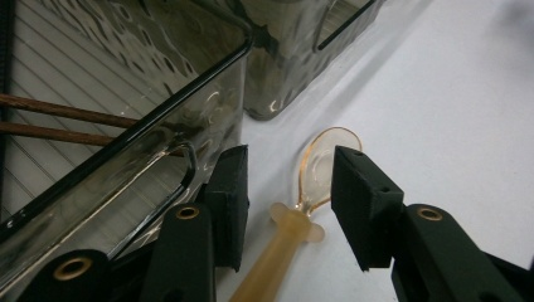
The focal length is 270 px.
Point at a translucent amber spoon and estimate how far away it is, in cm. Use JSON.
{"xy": [297, 230], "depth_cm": 12.8}
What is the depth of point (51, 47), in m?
0.169
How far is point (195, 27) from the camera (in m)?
0.099
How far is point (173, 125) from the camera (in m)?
0.073
